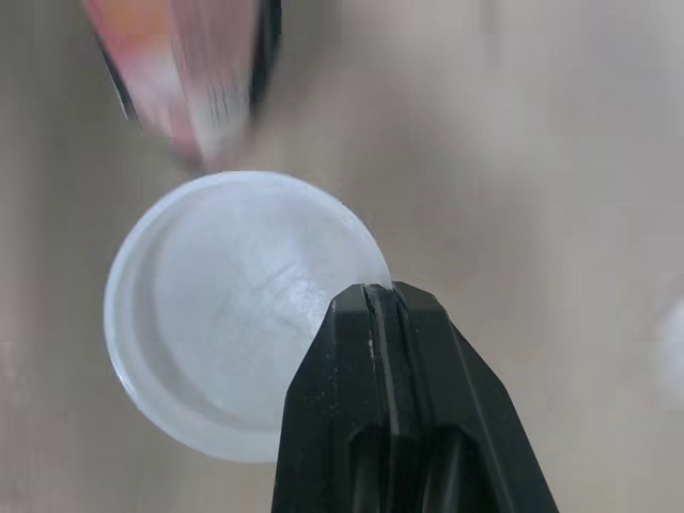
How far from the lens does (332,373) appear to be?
0.063m

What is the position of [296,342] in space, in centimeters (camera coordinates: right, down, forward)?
(-1.2, 2.3, 11.1)

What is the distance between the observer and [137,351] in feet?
0.326

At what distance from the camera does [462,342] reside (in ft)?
0.229

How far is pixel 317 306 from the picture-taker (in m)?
0.113

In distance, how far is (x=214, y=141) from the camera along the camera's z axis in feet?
0.595

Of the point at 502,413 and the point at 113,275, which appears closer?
the point at 502,413

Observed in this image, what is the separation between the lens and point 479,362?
6.7 centimetres

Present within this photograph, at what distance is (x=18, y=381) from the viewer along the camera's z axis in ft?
0.552

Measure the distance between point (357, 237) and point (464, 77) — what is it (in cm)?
14.2

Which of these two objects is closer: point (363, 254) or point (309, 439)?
point (309, 439)

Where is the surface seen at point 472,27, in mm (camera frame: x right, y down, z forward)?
(69, -121, 217)

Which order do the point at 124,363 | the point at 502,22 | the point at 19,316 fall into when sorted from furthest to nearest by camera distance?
the point at 502,22
the point at 19,316
the point at 124,363

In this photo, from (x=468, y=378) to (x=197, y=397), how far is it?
0.233 feet

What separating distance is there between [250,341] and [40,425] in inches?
4.74

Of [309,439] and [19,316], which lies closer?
[309,439]

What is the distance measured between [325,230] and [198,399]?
5.4cm

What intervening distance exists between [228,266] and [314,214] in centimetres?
2.7

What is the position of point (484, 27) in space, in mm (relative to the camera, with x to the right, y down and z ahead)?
(75, -121, 217)

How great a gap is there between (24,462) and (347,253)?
158 millimetres

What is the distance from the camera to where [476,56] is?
0.698 feet

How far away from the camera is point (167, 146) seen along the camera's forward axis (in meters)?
0.191

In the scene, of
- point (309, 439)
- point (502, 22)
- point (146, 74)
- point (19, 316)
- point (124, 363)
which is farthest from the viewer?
point (502, 22)
